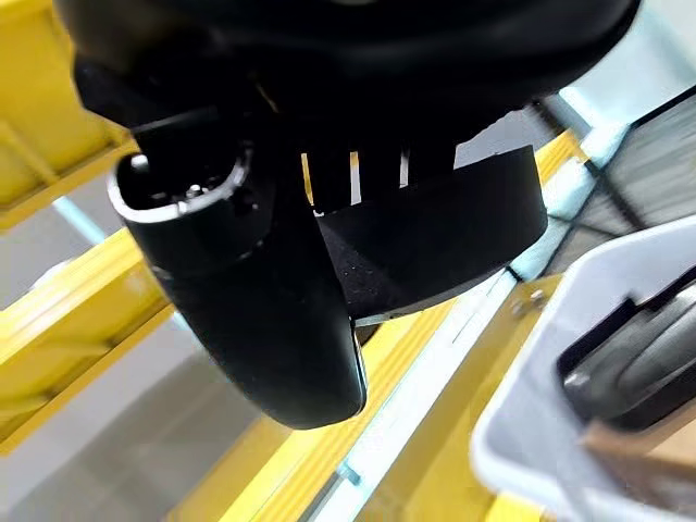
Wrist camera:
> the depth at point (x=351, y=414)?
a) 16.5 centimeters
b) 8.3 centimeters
b) 8.3 centimeters
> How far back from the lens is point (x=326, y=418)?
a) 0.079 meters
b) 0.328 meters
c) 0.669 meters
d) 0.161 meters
a) 0.079 meters
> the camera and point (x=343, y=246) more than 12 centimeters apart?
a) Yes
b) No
b) No
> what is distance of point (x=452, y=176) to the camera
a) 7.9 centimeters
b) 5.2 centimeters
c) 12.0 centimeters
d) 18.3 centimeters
a) 7.9 centimeters
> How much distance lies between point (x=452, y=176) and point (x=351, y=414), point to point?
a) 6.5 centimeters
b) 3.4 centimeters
a) 6.5 centimeters
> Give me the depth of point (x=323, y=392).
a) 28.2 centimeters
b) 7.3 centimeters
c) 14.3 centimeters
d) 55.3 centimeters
b) 7.3 centimeters
